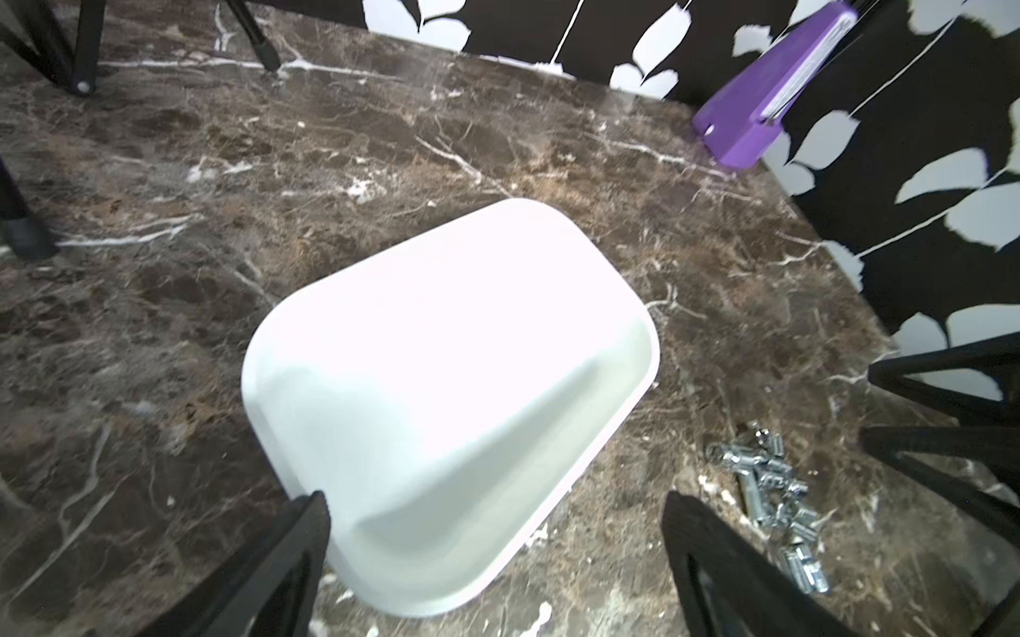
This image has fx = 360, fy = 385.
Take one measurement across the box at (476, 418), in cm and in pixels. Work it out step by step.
Physical span ≈ 16.5 cm
Edges: (375, 254), (541, 523)
Span in the image = √((541 - 375)² + (523 - 254)²) = 316 px
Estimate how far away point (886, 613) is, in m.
0.30
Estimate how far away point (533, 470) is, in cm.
24.2
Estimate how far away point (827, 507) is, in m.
0.33
